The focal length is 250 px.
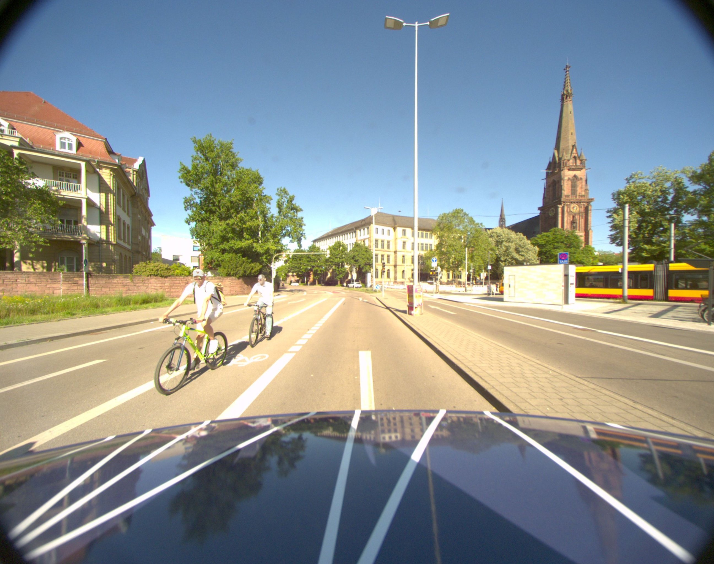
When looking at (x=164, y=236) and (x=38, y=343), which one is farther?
(x=164, y=236)

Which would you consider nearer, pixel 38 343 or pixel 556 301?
pixel 38 343

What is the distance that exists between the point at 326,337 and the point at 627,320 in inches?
522

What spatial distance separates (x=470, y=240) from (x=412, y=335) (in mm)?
60462

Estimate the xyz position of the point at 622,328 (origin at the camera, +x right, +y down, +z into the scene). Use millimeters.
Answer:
(9813, 1639, 9307)

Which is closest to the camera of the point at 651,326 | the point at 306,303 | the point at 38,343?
the point at 38,343

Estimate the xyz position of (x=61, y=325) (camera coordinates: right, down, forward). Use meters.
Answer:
(-11.73, 1.62, 9.90)

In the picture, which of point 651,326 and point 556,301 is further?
point 556,301

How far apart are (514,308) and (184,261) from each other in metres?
87.4

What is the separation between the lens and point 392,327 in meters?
9.17

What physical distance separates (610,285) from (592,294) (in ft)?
4.77

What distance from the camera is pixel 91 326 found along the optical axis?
995cm

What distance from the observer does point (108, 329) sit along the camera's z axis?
9487 mm

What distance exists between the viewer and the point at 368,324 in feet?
32.9

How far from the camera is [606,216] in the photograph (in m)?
46.4

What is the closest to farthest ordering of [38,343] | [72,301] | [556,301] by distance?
1. [38,343]
2. [72,301]
3. [556,301]

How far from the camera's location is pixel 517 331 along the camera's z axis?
852cm

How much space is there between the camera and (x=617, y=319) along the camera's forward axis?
36.8 ft

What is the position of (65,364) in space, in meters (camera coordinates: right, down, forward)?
(-6.65, 1.81, 5.68)

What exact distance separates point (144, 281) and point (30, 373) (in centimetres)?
2139

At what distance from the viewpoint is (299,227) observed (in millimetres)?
34054

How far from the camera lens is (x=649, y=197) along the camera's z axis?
40862 mm

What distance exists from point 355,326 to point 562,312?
473 inches
